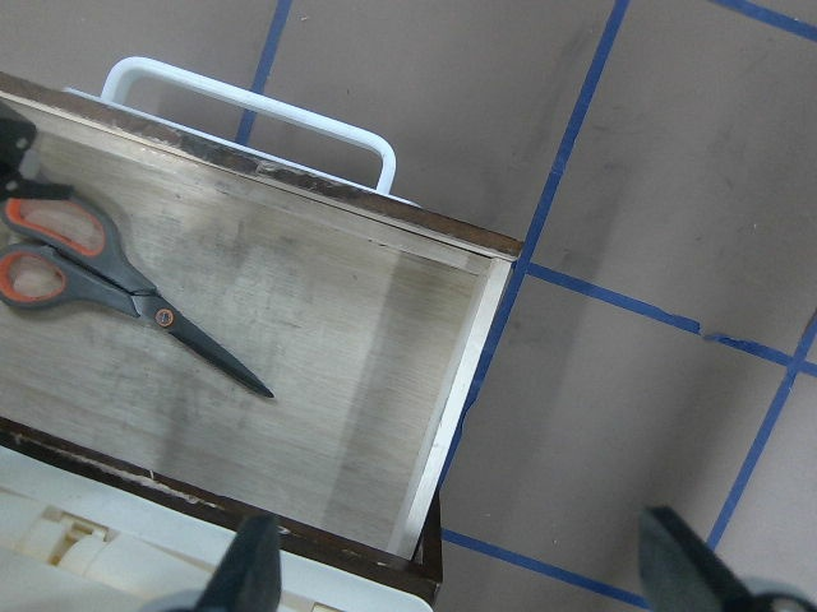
Need the left-right offset of the white handle wrt the fingertips. Report lengths in inches. Answer in JSON. Use signs: + is right.
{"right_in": -6.6}

What lateral offset do the fingertips have to make up to be aligned with the blade at column 155, row 306 in inches? Answer in JSON. Use signs: + is right.
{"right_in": -6.7}

Please state the horizontal and vertical adjustment that aligns the gripper's axis with the scissors at column 74, row 260. Report lengths in inches. Answer in JSON. Positive means right and down.
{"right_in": -8.6, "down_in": -2.7}

Is the white handle beyond where the jaws end up after a 3 inches advance along their pointing direction? Answer in JSON.
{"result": true}

how far ahead along the gripper direction is the scissors at column 74, row 260
Report lengths in inches. Answer in JSON.
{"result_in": 8.2}

would 3.8 inches of forward travel leave the gripper short of the blade at column 155, row 306
Answer in JSON.
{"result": true}

